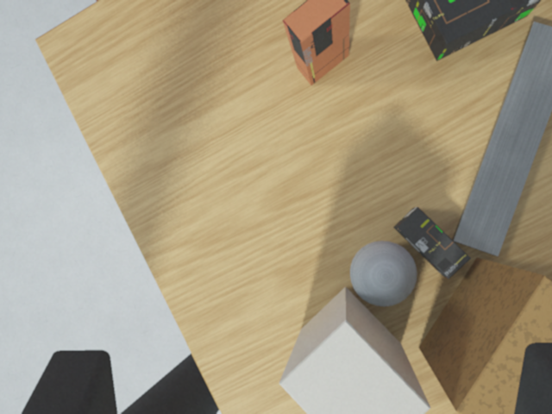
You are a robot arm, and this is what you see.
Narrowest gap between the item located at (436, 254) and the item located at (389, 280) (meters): 0.006
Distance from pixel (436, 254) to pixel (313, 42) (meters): 0.172
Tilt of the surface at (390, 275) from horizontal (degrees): 8
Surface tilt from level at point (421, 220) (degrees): 0
